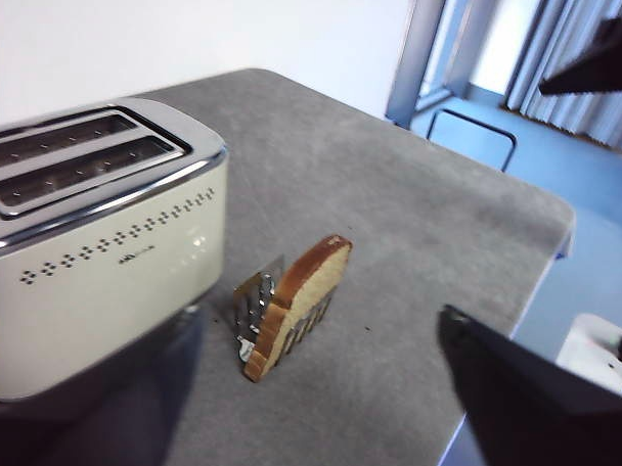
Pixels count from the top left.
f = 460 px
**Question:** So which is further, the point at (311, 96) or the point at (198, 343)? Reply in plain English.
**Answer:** It would be the point at (311, 96).

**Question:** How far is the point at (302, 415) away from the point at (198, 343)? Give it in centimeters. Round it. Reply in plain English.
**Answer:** It's about 32 cm.

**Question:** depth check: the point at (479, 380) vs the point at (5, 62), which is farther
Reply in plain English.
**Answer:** The point at (5, 62) is more distant.

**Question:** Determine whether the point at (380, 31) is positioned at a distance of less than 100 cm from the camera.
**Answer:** No.

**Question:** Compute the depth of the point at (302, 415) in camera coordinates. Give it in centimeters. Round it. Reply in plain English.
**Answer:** It's about 42 cm away.

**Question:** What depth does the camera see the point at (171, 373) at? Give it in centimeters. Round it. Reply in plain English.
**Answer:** Roughly 11 cm from the viewpoint.

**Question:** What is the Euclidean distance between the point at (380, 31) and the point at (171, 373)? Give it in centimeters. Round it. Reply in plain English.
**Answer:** Straight line: 173 cm.

